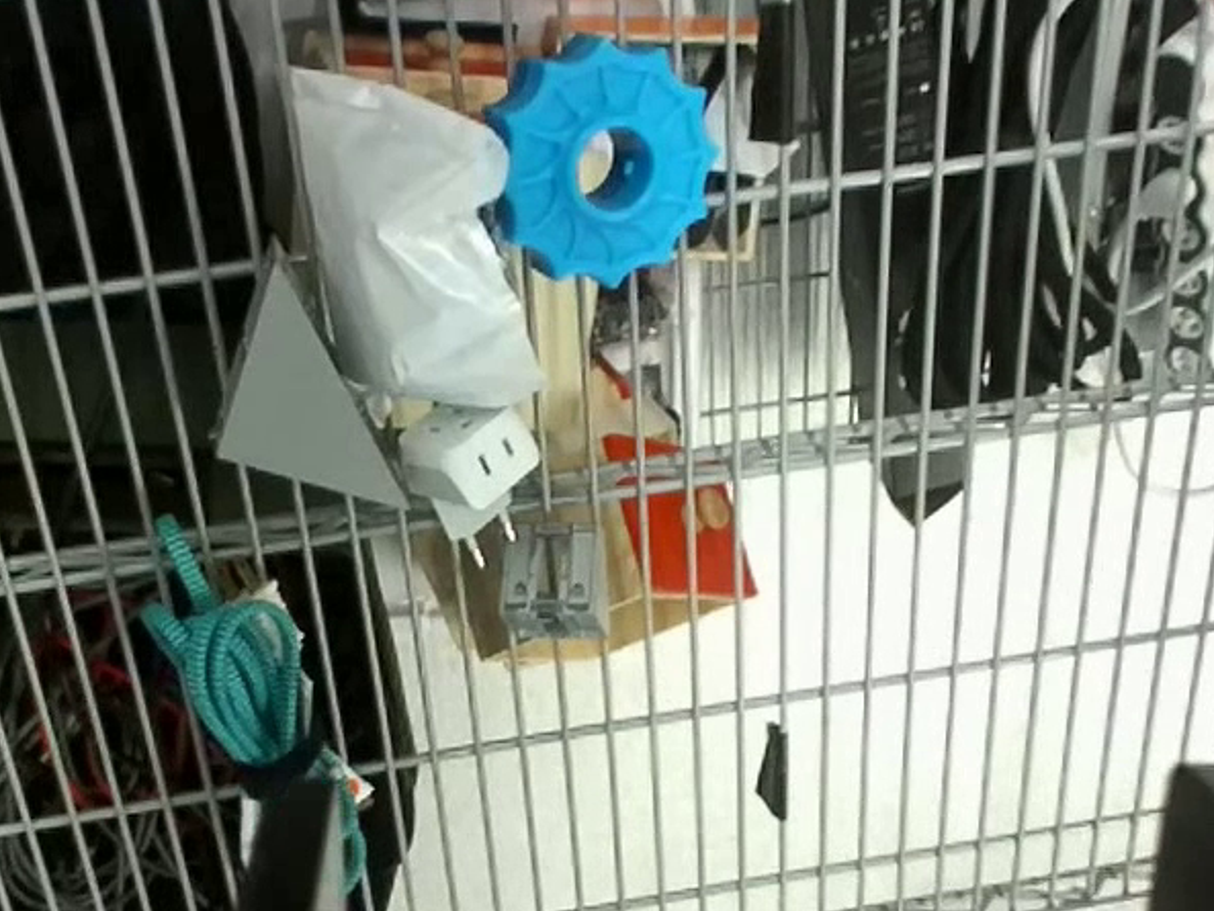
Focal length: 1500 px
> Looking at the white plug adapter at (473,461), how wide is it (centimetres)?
Around 4.9 centimetres across.
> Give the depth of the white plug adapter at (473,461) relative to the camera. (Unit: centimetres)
Estimated at 55.7 centimetres.
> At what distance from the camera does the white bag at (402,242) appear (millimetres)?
I'd estimate 501 millimetres.
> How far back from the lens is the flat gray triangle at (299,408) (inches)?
The depth is 21.2 inches.
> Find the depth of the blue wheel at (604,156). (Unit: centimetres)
Maybe 52.4 centimetres.
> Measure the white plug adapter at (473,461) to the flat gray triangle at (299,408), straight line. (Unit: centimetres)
Looks like 6.7 centimetres.
